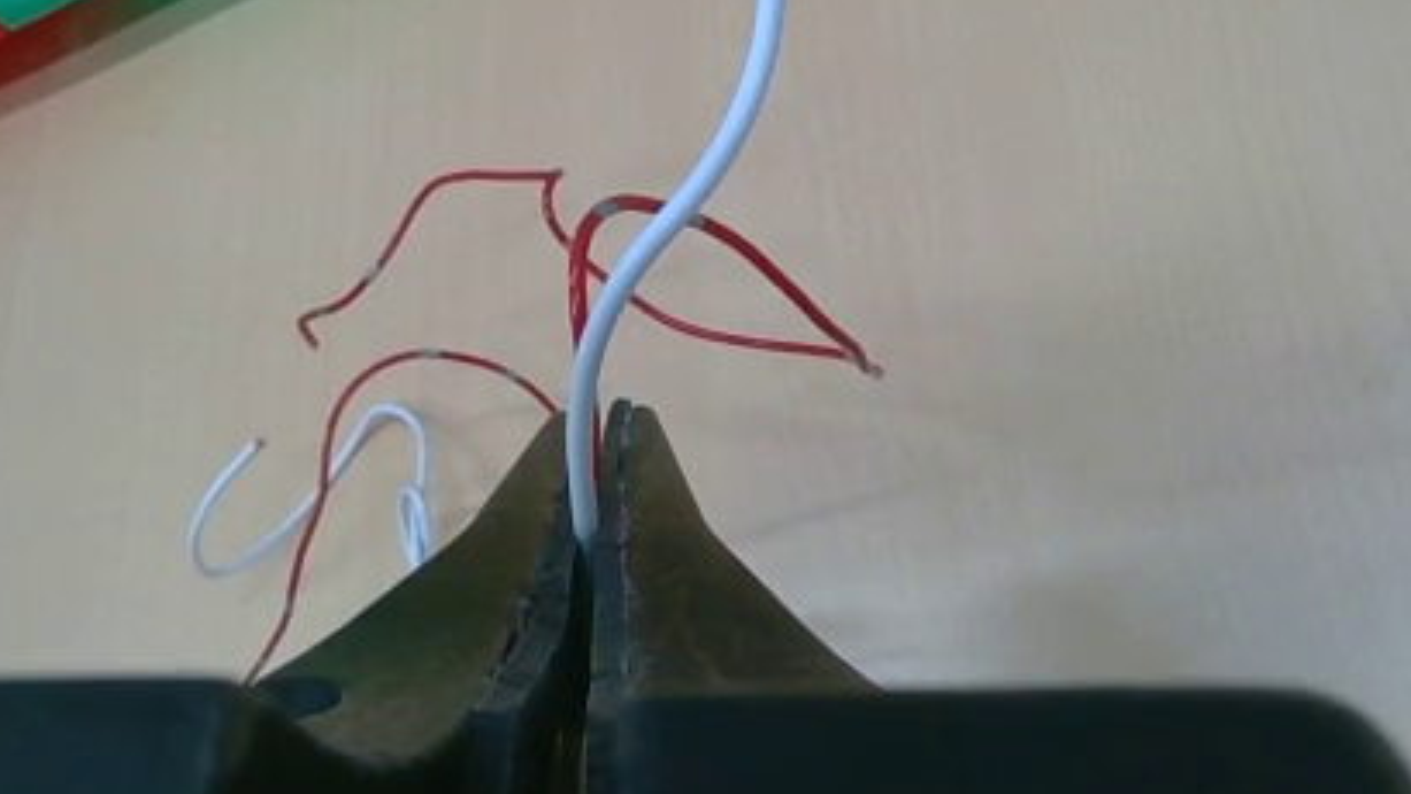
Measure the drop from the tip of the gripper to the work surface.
The tool tip's height over the work surface is 7.7 centimetres.
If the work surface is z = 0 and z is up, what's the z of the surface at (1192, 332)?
The surface at (1192, 332) is 0.0 centimetres above the work surface.
